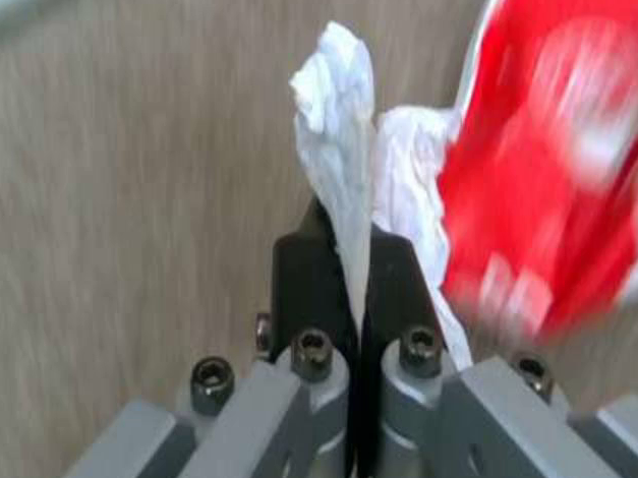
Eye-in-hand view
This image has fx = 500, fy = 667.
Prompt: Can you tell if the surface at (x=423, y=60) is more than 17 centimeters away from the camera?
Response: yes

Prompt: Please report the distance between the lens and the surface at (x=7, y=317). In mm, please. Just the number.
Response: 178

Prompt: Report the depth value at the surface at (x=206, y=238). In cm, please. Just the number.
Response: 18.7

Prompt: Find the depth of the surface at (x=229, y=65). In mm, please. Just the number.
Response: 214

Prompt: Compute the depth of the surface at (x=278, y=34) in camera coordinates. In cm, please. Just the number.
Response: 21.9

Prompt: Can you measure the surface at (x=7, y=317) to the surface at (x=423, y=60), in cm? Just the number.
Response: 18.2

